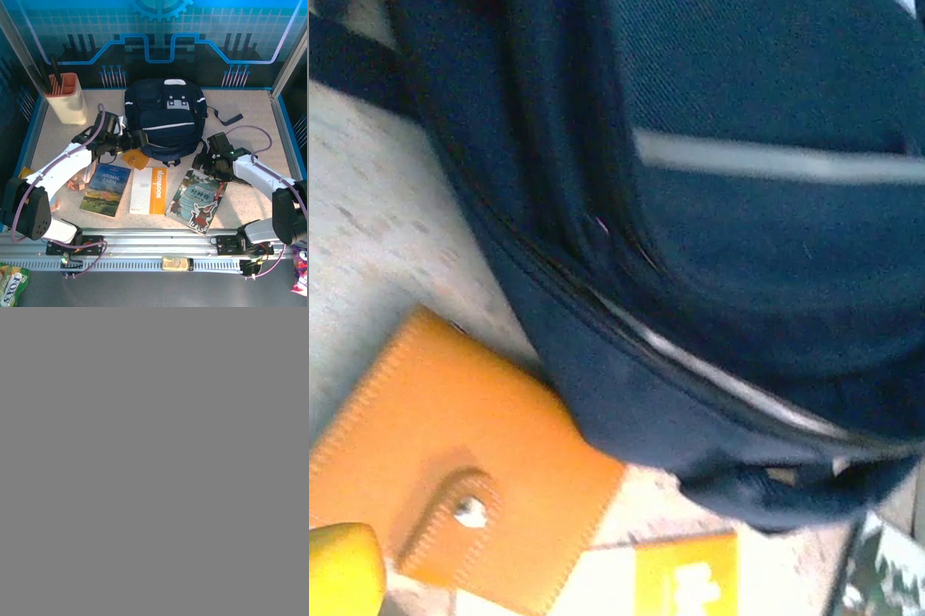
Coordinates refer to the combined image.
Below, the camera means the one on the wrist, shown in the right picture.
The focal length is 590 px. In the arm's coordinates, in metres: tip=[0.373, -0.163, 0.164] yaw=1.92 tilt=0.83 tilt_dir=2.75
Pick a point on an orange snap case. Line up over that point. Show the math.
Orange snap case: pixel (447, 459)
Where the gripper would land: (445, 478)
Error right in the picture ≈ 0.000 m
Error up in the picture ≈ 0.006 m
Picture right, in the arm's axes = (cos(yaw), sin(yaw)) = (cos(1.92), sin(1.92)) = (-0.342, 0.940)
Picture up, in the arm's axes = (-sin(yaw), cos(yaw)) = (-0.940, -0.342)
Move = error right · picture right + error up · picture up = 0.000 · (-0.342, 0.940) + 0.006 · (-0.940, -0.342) = (-0.006, -0.002) m
Target = tip + move = (0.373, -0.163) + (-0.006, -0.002) = (0.367, -0.165) m
Distance to move = √((-0.006)² + (-0.002)²) = 0.006 m
Lined up already (within 0.02 m)? 0.006 < 0.02, so yes
